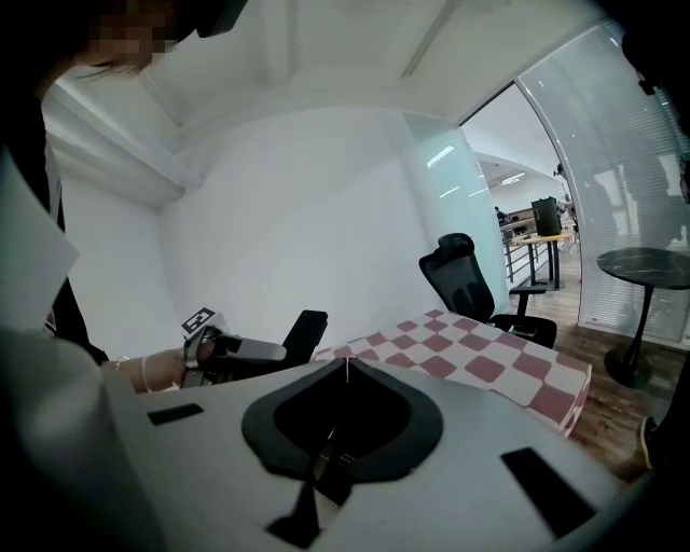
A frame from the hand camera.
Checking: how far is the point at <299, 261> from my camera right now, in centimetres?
Approx. 109.6 cm.
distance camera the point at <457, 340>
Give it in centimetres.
Approx. 41.8 cm.
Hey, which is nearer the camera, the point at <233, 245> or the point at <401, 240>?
The point at <233, 245>.
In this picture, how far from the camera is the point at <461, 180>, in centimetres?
Approx. 127.6 cm.
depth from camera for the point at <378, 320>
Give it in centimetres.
Approx. 121.8 cm.
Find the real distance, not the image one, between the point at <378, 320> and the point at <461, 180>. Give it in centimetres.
Approx. 156.9 cm.
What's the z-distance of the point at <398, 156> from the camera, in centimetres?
Approx. 117.9 cm.
